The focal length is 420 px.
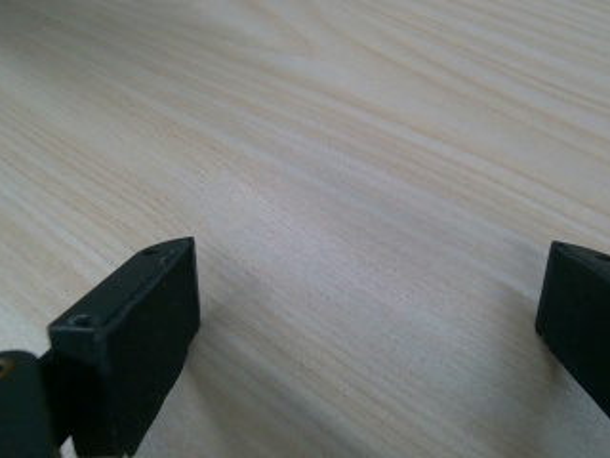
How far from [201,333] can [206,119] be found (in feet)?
0.230

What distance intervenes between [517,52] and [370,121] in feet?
0.209

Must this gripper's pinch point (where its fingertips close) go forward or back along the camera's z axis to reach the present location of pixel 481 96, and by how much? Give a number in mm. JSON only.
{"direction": "forward", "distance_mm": 24}

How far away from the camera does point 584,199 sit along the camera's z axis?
0.115 meters

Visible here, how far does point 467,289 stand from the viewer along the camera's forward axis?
0.105 m

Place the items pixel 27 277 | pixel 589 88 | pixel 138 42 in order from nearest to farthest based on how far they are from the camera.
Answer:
1. pixel 27 277
2. pixel 589 88
3. pixel 138 42

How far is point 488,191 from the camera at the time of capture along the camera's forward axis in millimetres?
118

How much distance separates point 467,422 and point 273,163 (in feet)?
0.285

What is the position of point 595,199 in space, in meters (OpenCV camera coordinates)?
(0.084, -0.009, 0.115)

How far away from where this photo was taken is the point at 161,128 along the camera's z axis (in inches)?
5.38

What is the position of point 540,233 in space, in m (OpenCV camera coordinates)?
(0.065, 0.001, 0.111)

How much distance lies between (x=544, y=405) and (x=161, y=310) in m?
0.086

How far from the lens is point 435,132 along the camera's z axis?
13.0 cm

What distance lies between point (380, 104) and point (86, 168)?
9.5cm

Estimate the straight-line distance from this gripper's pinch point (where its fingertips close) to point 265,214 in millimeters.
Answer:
29

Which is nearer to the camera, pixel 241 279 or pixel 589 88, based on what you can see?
pixel 241 279

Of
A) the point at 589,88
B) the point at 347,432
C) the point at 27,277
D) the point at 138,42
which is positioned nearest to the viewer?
the point at 347,432

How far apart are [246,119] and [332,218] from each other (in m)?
0.047

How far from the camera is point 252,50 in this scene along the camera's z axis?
152 millimetres

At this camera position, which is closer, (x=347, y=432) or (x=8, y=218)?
(x=347, y=432)

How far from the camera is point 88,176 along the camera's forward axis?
0.129 metres

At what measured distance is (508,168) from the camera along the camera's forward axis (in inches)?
4.79

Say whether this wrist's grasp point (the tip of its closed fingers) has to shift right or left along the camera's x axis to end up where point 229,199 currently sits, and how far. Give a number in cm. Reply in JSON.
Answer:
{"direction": "left", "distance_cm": 3.7}

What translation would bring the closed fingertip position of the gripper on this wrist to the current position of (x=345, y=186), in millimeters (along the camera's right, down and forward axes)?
(-3, -19, 10)

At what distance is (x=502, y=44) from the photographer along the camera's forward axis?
14.7 cm

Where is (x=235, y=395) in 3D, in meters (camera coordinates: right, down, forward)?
(-0.016, 0.039, 0.097)

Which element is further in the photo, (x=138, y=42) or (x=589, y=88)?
(x=138, y=42)
